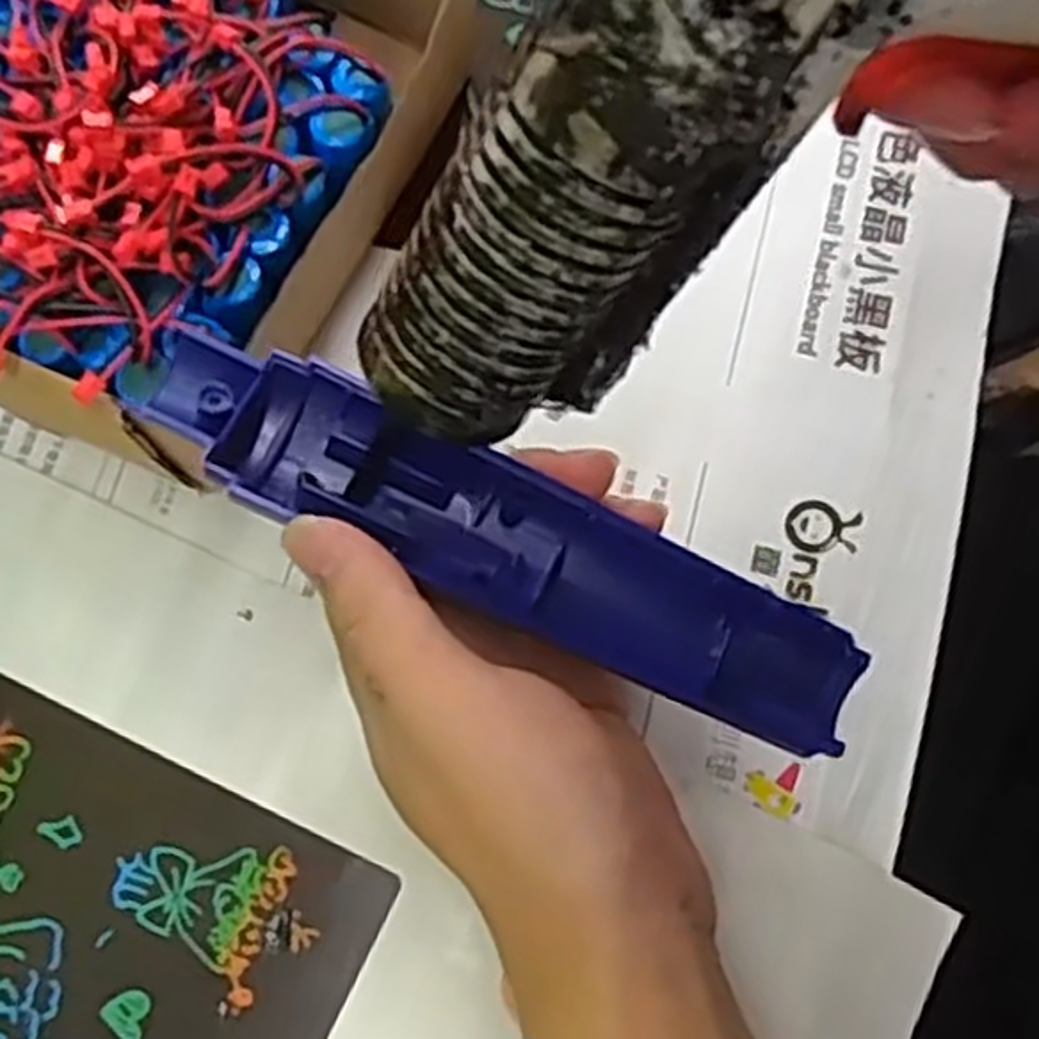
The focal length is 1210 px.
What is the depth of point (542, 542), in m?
0.264
